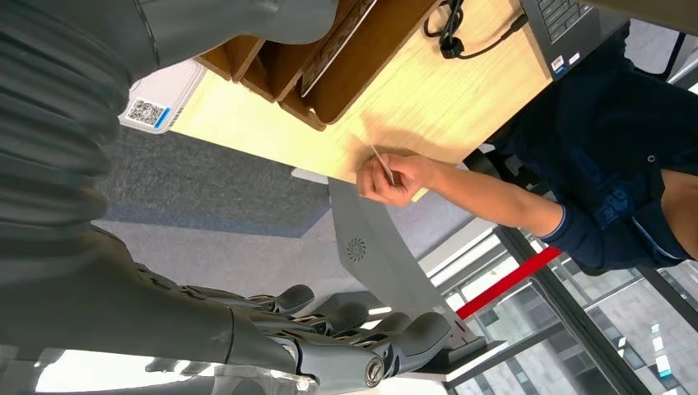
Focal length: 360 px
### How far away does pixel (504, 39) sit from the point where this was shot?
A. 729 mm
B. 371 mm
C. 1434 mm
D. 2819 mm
B. 371 mm

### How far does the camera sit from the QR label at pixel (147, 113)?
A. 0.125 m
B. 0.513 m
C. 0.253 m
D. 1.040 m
C. 0.253 m

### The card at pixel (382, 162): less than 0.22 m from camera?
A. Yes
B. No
B. No

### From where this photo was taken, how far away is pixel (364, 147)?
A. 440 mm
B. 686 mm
A. 440 mm

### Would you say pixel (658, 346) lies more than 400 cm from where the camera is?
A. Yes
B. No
B. No

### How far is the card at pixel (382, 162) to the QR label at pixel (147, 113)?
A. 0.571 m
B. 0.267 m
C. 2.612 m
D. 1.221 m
B. 0.267 m

